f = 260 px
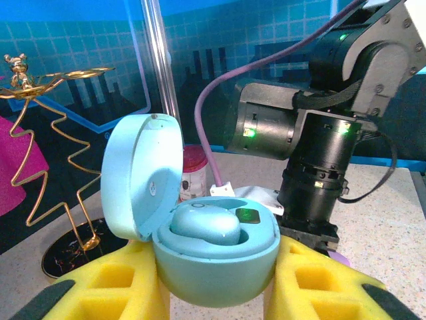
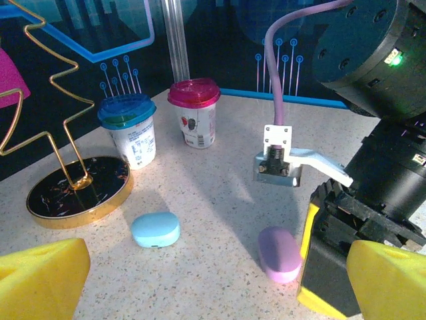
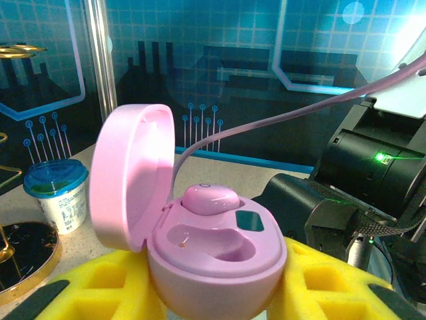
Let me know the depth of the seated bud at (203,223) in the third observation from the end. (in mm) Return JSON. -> {"answer_mm": 78}
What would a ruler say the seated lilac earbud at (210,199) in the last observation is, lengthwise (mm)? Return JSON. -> {"answer_mm": 20}
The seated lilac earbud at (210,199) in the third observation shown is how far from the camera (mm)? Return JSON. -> {"answer_mm": 87}
